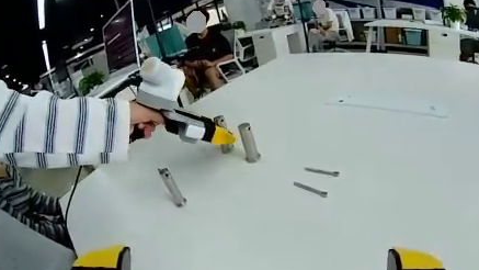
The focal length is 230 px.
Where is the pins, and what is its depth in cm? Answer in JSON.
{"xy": [249, 143], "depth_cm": 37.2}
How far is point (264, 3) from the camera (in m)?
4.88
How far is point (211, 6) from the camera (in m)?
5.07
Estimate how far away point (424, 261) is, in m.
0.10
